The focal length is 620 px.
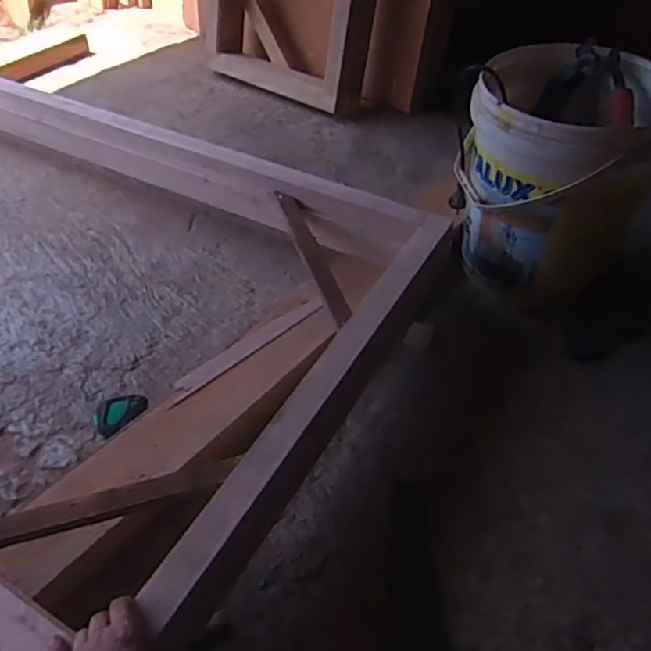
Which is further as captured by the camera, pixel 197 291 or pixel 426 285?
pixel 197 291

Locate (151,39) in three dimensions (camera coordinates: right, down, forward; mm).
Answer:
(-548, -900, 1929)

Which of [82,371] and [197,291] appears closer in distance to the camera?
[82,371]

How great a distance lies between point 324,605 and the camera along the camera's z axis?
78.2cm

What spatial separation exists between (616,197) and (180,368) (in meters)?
0.736

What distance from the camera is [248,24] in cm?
171.4

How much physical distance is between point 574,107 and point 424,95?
22.07 inches

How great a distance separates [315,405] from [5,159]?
3.800ft

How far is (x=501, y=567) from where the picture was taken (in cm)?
80.7

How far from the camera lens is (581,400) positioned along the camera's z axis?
1.008 m

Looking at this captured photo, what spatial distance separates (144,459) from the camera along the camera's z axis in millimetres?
862

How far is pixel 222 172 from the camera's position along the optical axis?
1.160m

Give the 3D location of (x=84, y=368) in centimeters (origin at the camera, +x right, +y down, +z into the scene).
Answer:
(-40.6, 7.3, 104.0)

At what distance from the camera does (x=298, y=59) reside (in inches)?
70.37

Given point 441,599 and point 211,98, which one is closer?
point 441,599

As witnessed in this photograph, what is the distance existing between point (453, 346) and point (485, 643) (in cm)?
44.8

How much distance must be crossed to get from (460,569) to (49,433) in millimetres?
638

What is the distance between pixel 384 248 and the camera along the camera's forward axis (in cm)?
106.3

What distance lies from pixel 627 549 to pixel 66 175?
52.81 inches

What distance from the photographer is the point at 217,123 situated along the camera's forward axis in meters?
1.623

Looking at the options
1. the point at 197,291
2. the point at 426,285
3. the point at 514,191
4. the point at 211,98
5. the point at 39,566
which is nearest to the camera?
the point at 39,566

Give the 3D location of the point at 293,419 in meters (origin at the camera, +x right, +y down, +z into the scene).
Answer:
(-0.039, 0.114, 0.751)

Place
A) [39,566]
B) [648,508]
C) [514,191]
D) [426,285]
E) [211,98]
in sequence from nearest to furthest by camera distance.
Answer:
[39,566] → [648,508] → [514,191] → [426,285] → [211,98]
